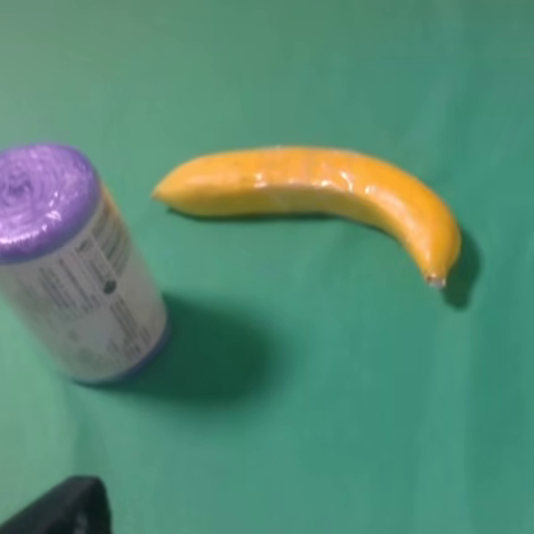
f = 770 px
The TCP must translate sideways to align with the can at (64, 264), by 13.3 centimetres to the left.
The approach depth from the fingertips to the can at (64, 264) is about 20.7 centimetres.
